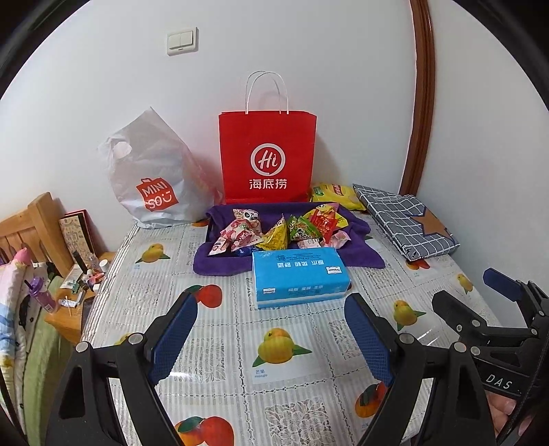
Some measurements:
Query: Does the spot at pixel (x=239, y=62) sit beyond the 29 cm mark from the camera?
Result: Yes
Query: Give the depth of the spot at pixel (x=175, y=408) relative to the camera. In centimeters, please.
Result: About 19.0 cm
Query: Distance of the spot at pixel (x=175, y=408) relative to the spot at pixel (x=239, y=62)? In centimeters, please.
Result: About 74.2 cm
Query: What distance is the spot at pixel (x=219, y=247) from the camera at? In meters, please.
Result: About 0.402 m
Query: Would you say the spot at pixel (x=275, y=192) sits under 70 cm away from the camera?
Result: Yes
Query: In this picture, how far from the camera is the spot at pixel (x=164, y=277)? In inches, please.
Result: About 15.0 in
